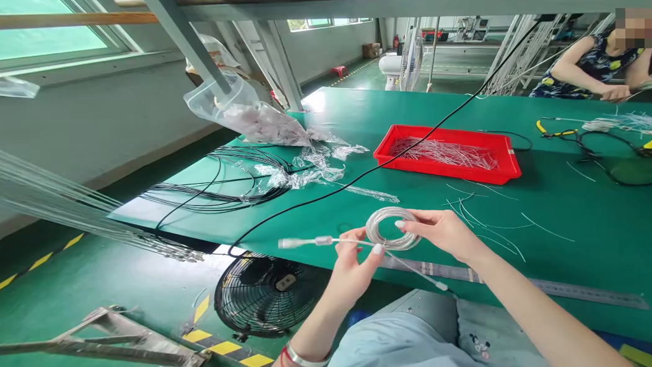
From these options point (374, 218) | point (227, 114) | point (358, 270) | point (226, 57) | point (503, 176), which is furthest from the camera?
point (226, 57)

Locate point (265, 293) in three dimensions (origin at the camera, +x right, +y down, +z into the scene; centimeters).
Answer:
(-20.8, 53.4, 80.6)

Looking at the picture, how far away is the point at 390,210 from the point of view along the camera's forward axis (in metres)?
0.271

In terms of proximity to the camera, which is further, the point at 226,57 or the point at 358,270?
the point at 226,57

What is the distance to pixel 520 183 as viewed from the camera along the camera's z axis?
1.428ft

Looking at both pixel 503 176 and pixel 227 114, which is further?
pixel 227 114

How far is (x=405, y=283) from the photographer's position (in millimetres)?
316

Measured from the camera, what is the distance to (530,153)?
51.0 centimetres

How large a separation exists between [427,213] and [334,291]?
0.179 metres

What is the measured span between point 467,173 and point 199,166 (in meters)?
0.766

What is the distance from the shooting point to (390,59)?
1.109 metres

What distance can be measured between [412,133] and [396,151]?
0.397ft

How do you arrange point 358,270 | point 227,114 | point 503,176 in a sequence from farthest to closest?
point 227,114
point 503,176
point 358,270

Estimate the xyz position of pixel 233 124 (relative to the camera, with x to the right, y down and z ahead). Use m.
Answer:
(-0.247, -0.220, 0.632)

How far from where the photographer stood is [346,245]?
0.290m

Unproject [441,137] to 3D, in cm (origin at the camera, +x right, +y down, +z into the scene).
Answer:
(40.1, -21.4, 62.0)

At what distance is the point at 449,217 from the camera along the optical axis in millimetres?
244

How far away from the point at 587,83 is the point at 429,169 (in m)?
0.942

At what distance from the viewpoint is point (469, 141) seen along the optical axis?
0.574m

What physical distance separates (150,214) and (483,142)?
942 millimetres

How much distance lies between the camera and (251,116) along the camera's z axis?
632 millimetres

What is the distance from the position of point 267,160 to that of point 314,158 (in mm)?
146
